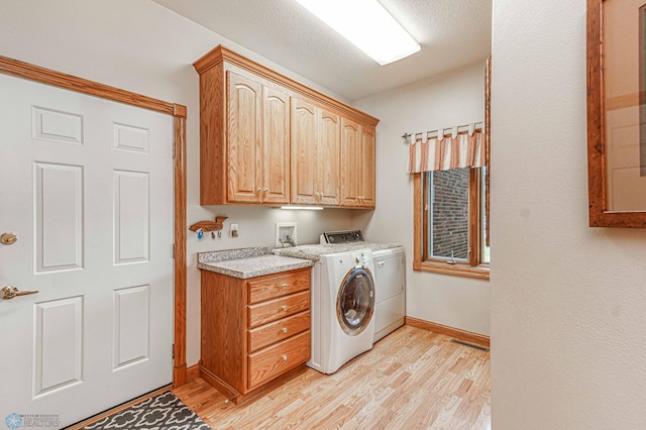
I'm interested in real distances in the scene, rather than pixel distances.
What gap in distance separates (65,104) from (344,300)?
7.70 ft

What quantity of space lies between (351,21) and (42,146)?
2.16 metres

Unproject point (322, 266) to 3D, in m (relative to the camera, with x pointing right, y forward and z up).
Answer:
(0.00, 2.37, -0.42)

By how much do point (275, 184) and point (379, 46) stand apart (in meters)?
1.49

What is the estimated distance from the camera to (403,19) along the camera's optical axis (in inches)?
89.0

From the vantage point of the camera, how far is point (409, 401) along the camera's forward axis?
2020 millimetres

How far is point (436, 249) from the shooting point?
333cm

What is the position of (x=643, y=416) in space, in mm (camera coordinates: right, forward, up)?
(742, 673, -466)

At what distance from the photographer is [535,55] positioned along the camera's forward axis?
84 centimetres

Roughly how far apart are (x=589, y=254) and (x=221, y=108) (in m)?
2.19

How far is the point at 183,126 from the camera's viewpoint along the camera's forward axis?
224cm

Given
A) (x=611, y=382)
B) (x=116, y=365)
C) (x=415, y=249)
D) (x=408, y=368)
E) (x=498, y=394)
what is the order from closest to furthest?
(x=611, y=382) → (x=498, y=394) → (x=116, y=365) → (x=408, y=368) → (x=415, y=249)

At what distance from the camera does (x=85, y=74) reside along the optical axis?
182cm

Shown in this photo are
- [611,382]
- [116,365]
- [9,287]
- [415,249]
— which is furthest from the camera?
[415,249]

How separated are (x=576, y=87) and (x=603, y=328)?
62 centimetres

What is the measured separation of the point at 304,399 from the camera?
2.03 m

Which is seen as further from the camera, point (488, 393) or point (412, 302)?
point (412, 302)

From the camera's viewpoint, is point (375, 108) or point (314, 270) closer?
point (314, 270)

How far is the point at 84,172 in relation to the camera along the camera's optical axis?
1.82m

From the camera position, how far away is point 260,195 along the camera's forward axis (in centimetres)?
236

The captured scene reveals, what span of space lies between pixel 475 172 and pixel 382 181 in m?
1.05

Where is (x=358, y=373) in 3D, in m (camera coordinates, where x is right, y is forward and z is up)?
(0.29, 2.36, -1.29)

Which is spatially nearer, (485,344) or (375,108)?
(485,344)
